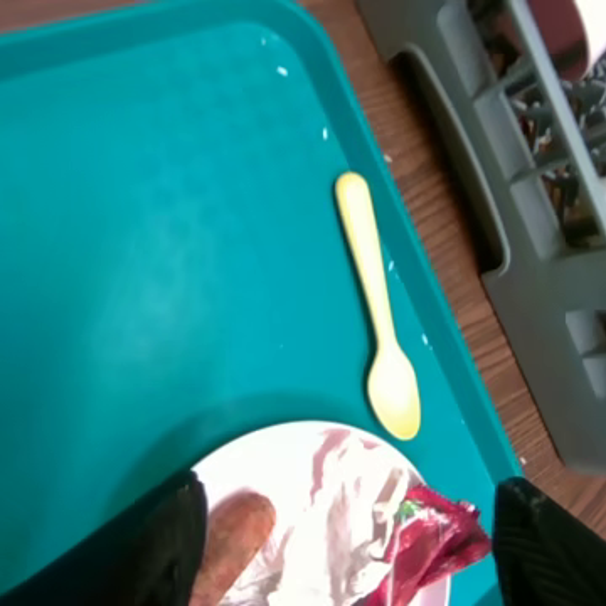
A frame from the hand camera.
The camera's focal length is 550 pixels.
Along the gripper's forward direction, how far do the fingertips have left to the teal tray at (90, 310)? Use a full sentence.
Looking down the gripper's axis, the fingertips are behind the teal tray at (90, 310) by 16.6 centimeters.

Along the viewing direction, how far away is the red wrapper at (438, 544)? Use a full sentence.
The distance between the lens and the red wrapper at (438, 544) is 29.1 centimeters.

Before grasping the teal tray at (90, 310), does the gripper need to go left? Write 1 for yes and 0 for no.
1

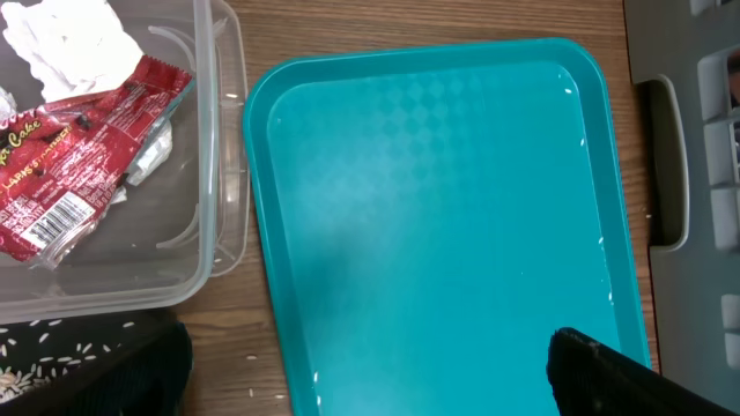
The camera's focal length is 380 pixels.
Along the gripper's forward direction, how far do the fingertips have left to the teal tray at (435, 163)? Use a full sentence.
Looking down the gripper's axis, the fingertips are behind the teal tray at (435, 163) by 21.1 centimeters.

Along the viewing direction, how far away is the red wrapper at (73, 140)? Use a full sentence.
The distance between the lens and the red wrapper at (73, 140) is 20.1 centimeters.

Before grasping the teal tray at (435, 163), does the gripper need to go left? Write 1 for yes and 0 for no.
0

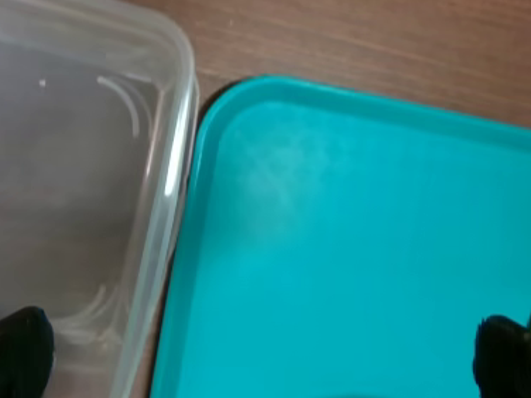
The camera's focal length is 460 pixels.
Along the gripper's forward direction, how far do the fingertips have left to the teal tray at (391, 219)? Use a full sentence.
Looking down the gripper's axis, the fingertips are behind the teal tray at (391, 219) by 19.3 centimeters.

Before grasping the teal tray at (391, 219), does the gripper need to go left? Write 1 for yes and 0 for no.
0

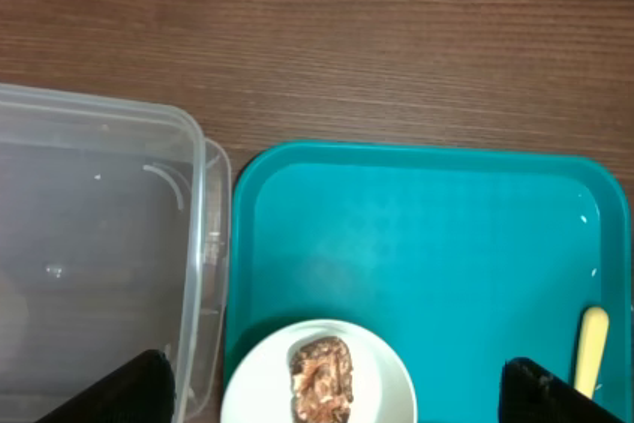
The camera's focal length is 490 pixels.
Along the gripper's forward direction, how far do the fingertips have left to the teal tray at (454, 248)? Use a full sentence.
Looking down the gripper's axis, the fingertips are behind the teal tray at (454, 248) by 24.2 centimeters.

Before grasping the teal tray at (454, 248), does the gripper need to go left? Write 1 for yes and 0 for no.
0

